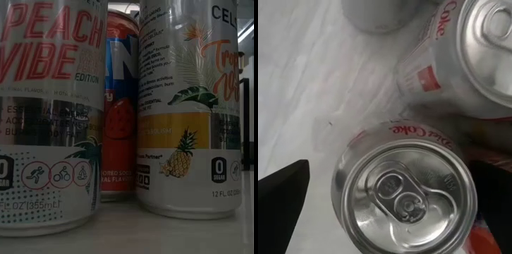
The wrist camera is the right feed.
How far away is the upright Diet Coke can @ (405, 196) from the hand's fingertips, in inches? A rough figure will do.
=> Approx. 1 inch
